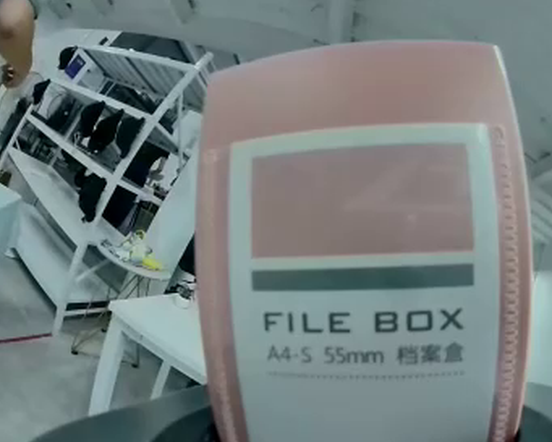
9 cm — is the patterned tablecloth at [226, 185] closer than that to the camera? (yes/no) No patterned tablecloth in this image.
Point [518, 102] and the folder at [366, 306]: which of them is farther from the lens? Point [518, 102].
What distance separates point [199, 188] from the camera (centimeters)? 7 cm.
What's the camera depth reading for point [327, 99] (centimeters)? 6 cm.
